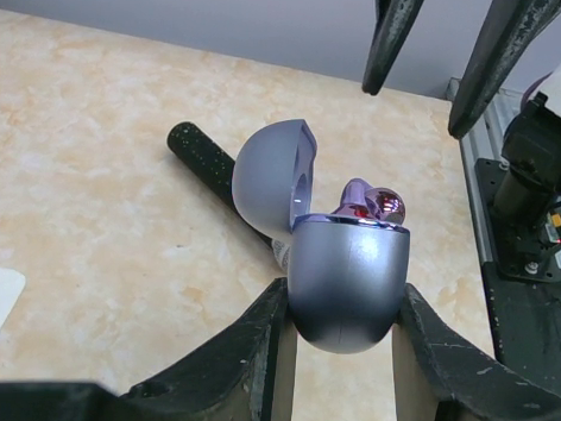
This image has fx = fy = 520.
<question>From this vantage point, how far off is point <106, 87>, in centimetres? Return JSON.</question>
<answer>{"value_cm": 67.7}</answer>
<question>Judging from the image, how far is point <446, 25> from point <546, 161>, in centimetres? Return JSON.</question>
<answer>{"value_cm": 36.4}</answer>
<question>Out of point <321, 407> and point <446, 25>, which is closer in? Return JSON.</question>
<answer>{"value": "point <321, 407>"}</answer>
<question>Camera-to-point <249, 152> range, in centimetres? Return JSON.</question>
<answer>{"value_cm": 11.9}</answer>
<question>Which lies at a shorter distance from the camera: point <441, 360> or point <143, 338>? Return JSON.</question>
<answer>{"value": "point <441, 360>"}</answer>
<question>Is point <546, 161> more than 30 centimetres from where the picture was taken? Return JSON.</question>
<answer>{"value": true}</answer>
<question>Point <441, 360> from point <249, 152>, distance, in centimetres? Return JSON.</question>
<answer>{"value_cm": 6.2}</answer>
